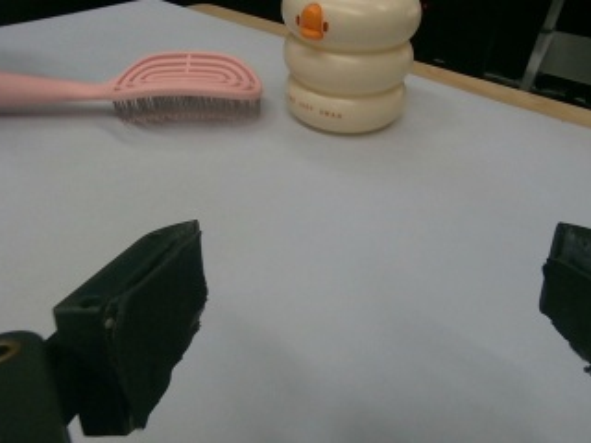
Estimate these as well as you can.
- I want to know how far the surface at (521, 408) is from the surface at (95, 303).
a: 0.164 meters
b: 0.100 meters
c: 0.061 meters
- a
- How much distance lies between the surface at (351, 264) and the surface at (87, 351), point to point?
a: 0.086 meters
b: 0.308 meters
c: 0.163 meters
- c
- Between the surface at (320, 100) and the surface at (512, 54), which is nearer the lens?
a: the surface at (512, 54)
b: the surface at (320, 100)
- b
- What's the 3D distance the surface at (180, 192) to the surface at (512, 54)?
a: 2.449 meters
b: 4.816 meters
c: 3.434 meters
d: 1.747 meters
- d
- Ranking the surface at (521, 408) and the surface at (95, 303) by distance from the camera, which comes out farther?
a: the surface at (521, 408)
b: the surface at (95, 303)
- a
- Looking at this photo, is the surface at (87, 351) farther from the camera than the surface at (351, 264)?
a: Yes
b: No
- b
